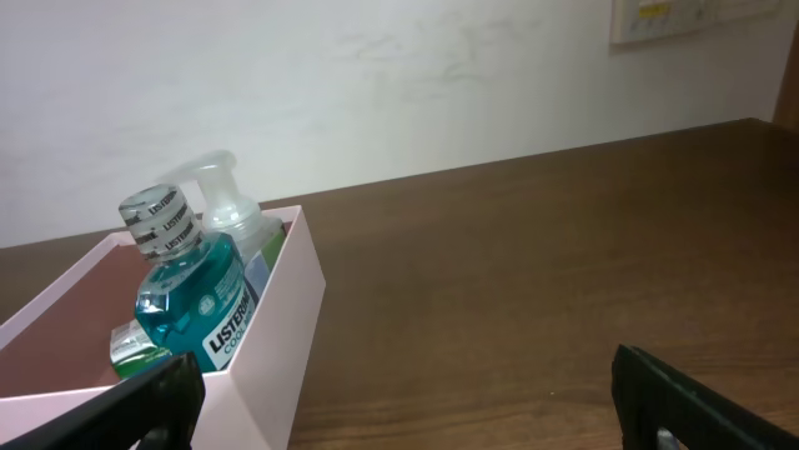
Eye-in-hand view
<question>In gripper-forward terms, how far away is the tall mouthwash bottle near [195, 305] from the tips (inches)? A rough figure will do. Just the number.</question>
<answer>4</answer>
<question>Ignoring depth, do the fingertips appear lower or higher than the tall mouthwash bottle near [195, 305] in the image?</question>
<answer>lower</answer>
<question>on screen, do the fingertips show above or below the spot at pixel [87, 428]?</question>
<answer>above</answer>
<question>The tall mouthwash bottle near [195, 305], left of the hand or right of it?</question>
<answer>left</answer>
